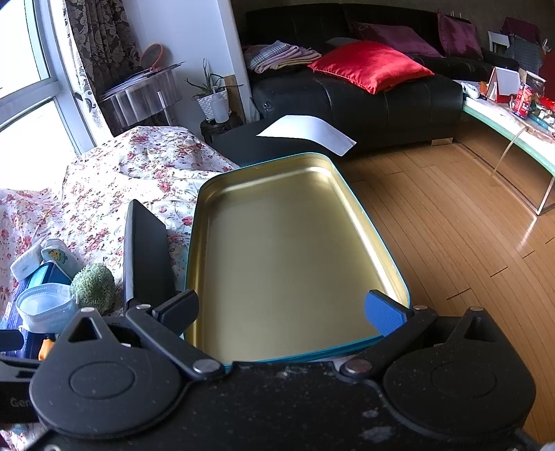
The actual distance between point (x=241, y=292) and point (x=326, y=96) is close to 821 mm.
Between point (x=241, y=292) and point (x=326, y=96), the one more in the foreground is point (x=241, y=292).
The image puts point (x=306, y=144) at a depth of 635 mm.
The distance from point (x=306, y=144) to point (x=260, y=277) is 459 mm.
